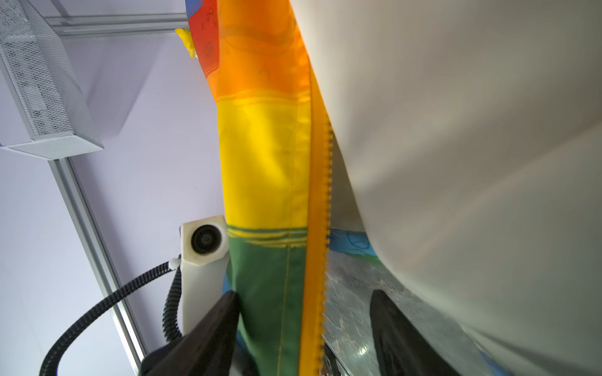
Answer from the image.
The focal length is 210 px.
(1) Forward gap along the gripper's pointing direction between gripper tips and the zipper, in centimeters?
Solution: 0.7 cm
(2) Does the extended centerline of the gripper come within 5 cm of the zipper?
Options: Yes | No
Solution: Yes
